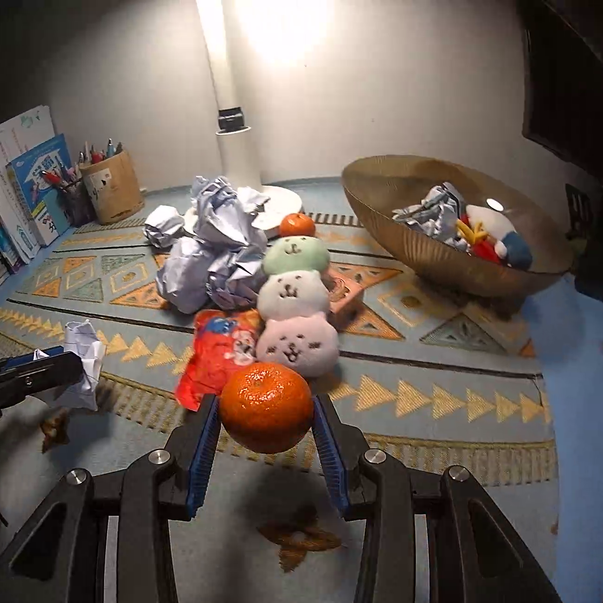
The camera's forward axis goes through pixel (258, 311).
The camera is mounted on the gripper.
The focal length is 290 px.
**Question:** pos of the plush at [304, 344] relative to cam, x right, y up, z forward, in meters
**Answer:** (0.025, -0.010, 0.171)

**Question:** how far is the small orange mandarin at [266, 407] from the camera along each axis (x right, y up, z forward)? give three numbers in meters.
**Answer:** (0.001, -0.029, 0.102)

